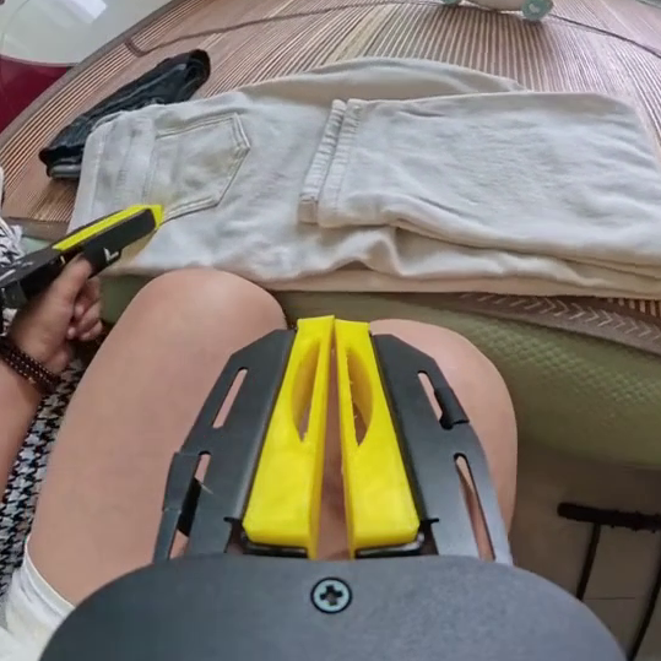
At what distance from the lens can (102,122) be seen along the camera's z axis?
44.8 cm

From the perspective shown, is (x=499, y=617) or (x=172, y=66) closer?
(x=499, y=617)

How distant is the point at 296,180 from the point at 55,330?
0.31 m

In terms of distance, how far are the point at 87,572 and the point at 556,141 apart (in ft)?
1.96

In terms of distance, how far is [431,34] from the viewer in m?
0.49

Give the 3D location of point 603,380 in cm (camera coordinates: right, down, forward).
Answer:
(24.7, 4.5, 25.1)

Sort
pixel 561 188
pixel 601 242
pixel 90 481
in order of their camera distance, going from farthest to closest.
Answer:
pixel 561 188 → pixel 601 242 → pixel 90 481

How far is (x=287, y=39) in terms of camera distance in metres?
0.58

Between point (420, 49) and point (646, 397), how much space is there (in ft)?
2.00

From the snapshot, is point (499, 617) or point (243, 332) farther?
point (243, 332)

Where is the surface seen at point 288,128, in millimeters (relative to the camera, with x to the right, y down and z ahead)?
(-55, -260, 400)

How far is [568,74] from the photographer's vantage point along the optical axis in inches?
15.27

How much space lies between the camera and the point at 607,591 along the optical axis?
1.671 feet

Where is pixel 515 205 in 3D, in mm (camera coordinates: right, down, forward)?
(182, -124, 298)

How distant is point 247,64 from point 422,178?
0.52 m

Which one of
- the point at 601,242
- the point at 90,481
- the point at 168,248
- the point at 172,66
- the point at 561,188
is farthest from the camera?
the point at 172,66

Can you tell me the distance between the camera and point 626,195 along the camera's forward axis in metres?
0.26

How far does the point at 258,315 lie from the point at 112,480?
17.8 centimetres

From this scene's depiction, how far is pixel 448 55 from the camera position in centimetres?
44.6

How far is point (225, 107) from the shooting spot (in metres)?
0.43

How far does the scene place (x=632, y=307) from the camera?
0.803ft

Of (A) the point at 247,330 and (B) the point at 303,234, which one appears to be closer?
(A) the point at 247,330

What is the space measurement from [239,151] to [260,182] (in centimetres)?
6.5
